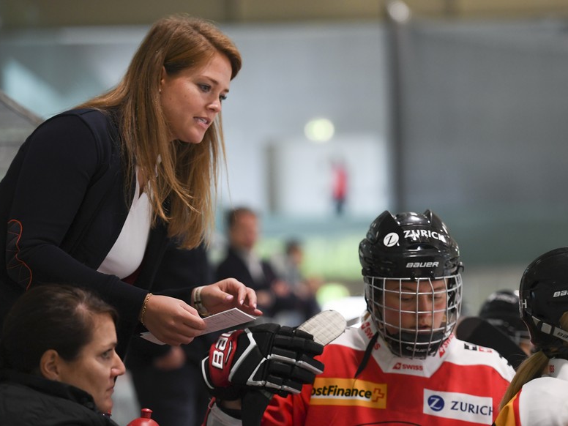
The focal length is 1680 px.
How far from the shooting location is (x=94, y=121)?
13.3 feet

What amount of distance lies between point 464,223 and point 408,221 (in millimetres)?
10612

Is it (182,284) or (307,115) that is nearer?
(182,284)

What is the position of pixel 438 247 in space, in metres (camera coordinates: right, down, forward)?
(0.41, 0.09, 4.43)

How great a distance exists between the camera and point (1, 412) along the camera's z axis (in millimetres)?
3203

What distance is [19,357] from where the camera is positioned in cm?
348

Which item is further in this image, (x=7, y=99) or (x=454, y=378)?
(x=7, y=99)

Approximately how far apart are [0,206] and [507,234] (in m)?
11.6

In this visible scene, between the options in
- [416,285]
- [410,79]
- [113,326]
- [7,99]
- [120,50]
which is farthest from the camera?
[120,50]

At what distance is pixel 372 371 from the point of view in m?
4.44

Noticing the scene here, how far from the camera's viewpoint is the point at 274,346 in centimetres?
373

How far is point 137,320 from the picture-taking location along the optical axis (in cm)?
386

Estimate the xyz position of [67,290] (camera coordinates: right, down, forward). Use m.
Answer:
(-0.46, 0.17, 3.58)

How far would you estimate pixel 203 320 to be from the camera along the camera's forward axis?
150 inches

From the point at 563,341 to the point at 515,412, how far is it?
0.50m

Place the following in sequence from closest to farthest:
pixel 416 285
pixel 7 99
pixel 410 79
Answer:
pixel 416 285 → pixel 7 99 → pixel 410 79

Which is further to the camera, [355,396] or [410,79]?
[410,79]

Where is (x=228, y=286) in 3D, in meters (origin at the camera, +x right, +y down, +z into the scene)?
(-0.14, 0.18, 4.17)

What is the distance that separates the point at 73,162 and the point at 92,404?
697 mm

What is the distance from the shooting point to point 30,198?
3844mm

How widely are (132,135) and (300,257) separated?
14.9m

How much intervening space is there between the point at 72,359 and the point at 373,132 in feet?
66.5

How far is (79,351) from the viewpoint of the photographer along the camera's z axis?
3.51m
